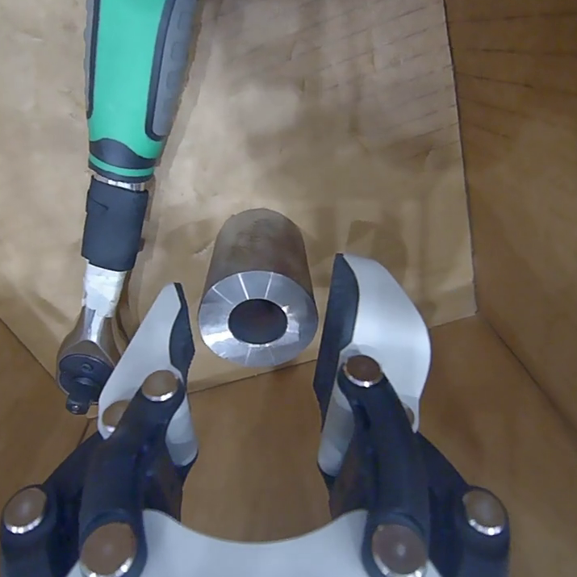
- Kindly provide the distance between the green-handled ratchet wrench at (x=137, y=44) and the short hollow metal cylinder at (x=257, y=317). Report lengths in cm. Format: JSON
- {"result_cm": 8.9}
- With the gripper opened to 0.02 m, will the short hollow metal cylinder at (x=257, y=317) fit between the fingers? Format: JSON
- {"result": false}
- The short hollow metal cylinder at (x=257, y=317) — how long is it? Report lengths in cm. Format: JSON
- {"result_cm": 6.0}
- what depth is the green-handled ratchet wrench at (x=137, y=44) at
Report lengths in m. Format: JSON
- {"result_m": 0.108}
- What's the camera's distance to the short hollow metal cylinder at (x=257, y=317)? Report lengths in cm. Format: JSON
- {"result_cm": 13.0}
